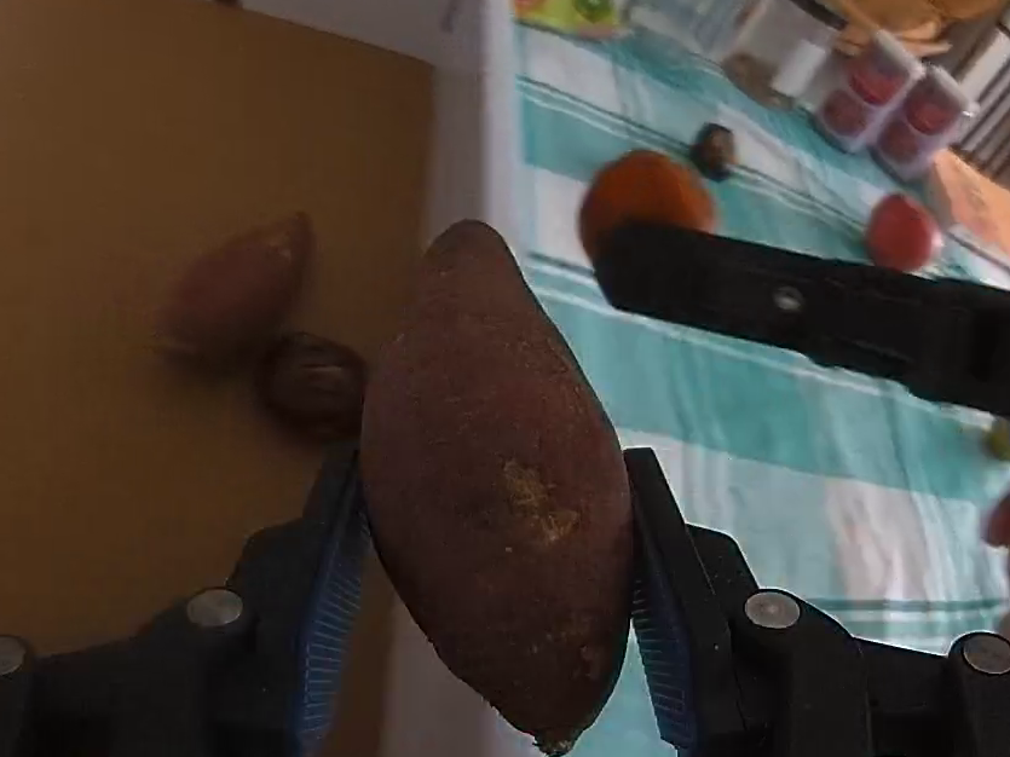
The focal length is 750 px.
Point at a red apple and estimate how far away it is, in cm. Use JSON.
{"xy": [902, 230], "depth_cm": 53.7}
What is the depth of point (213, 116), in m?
0.367
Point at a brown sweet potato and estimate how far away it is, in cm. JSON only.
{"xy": [496, 477], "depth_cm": 9.5}
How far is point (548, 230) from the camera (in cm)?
42.1
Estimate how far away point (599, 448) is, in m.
0.101
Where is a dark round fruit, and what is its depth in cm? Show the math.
Pixel: (313, 389)
Opposite edges: (300, 436), (325, 337)
Size in the image = sqrt((325 - 300)^2 + (436 - 337)^2) = 102 px
Real size: about 3.9 cm
Distance = focal length * real size / size in the image = 750 * 3.9 / 102 = 28.7 cm
